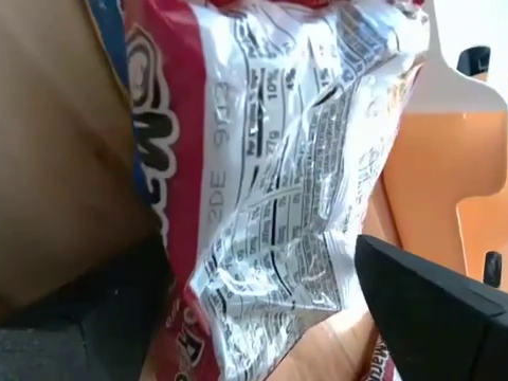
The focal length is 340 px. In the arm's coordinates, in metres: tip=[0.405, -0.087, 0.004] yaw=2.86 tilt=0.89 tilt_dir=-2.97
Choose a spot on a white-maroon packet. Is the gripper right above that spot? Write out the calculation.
White-maroon packet: at (290, 181)
Where the gripper would land: (266, 249)
Offset right in the image ≈ -0.020 m (as if seen from straight overhead; perspective puts the point's pixel right of the landing spot)
Offset up in the image ≈ 0.021 m
Image right, in the arm's axes = (cos(yaw), sin(yaw)) = (cos(2.86), sin(2.86)) = (-0.961, 0.278)
Image up, in the arm's axes = (-sin(yaw), cos(yaw)) = (-0.278, -0.961)
Move = offset right × image right + offset up × image up = -0.020 × (-0.961, 0.278) + 0.021 × (-0.278, -0.961) = (0.013, -0.026) m
New position = tip + move = (0.405, -0.087) + (0.013, -0.026) = (0.418, -0.113) m
Length of the move = √(0.013² + (-0.026)²) = 0.029 m
Lined up (within 0.02 m)? 0.029 ≥ 0.02, so no
